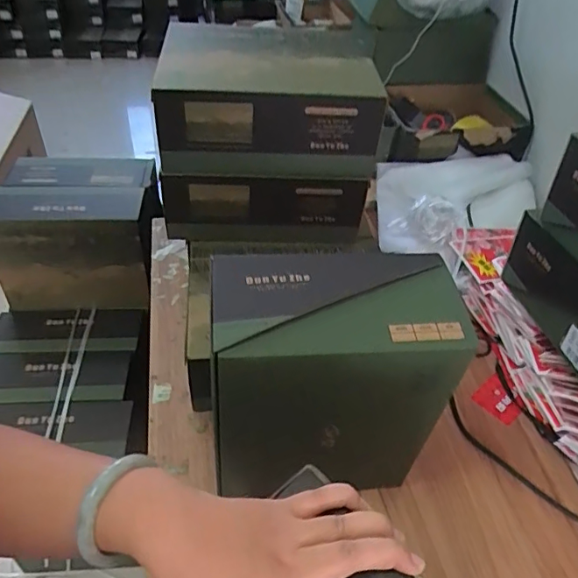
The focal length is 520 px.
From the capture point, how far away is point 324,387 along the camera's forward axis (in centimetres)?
52.9

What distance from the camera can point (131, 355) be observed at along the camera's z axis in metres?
1.150

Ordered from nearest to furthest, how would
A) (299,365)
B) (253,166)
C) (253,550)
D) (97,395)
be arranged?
(253,550) → (299,365) → (253,166) → (97,395)

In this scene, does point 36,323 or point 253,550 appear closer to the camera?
point 253,550

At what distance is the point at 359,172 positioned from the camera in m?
0.814

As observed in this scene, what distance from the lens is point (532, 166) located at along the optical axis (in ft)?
4.024

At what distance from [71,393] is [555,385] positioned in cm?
89.7

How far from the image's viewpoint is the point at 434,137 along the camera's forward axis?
1.233m

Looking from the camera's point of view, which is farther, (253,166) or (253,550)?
(253,166)

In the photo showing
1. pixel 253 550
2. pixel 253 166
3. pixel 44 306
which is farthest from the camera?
pixel 44 306

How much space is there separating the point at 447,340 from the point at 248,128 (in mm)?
424

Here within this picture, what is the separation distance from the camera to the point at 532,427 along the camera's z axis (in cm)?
81.9

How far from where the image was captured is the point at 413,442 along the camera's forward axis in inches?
24.98

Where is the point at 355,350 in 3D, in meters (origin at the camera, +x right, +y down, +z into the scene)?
(0.061, 0.057, 0.485)

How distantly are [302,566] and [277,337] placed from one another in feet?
0.698

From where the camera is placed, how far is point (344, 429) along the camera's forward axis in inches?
23.56

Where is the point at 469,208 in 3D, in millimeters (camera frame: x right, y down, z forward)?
(412, -183, 1191)

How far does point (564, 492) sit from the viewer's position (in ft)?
2.444

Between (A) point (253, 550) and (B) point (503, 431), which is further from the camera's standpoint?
(B) point (503, 431)

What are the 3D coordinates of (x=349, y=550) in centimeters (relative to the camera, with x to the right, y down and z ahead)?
(3.7, 15.7, 31.5)

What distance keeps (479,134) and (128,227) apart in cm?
84.6

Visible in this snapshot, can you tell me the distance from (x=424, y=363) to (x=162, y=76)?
57.8cm

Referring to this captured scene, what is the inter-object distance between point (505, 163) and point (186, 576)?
3.958 feet
